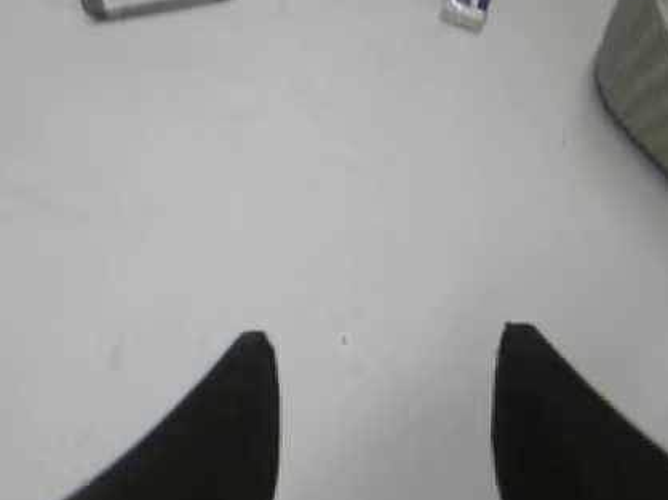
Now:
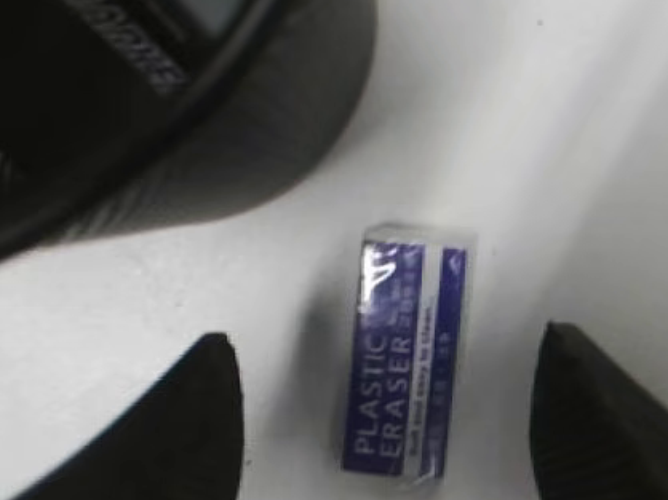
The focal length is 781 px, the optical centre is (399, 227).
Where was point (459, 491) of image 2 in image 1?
[482, 27]
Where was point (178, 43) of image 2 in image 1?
out of view
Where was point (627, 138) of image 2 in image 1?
out of view
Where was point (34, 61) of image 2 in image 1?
out of view
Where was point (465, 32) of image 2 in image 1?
out of view
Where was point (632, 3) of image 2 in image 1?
out of view
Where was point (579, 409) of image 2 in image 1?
on the gripper
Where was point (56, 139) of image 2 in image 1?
out of view
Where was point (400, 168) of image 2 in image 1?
out of view
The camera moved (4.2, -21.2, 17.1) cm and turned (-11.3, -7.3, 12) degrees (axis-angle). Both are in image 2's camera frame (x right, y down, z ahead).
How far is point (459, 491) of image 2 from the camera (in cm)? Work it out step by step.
Same point in image 1: (482, 27)
Lens distortion: small
Corrected for the turn = (482, 27) rotated by (11.3, 7.3, -12) degrees = (529, -179)
Shift in y = -179 - 491 = -670 px
Pixels from centre = -179 - 227 = -406 px
Depth = (focal length × move down - pixels from centre × move ahead) / shift = (781 × (-21.2) - (-406) × 17.1) / (-670) = (-16557.2 - (-6942.6)) / (-670) = -9614.6 / (-670) = 14.4 cm
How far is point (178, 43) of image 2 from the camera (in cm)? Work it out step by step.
Same point in image 1: out of view, so can't triangulate
Depth by eye ≈ 10.8 cm
